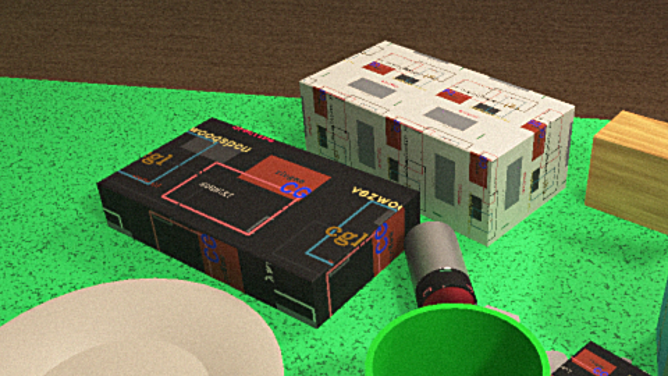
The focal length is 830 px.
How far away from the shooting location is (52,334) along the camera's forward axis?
18.37 inches

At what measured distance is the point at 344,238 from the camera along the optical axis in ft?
1.58

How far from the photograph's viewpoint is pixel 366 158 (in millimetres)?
575

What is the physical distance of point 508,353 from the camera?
0.35 meters

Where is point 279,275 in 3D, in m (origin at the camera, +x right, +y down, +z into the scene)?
(-0.031, 0.049, 0.467)

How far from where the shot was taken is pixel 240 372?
1.416 feet

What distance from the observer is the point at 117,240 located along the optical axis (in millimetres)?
558

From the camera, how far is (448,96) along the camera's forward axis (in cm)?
55.9

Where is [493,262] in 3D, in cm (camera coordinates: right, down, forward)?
(10.0, 4.6, 51.0)

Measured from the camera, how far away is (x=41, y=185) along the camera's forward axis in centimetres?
62.2

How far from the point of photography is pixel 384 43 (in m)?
0.64
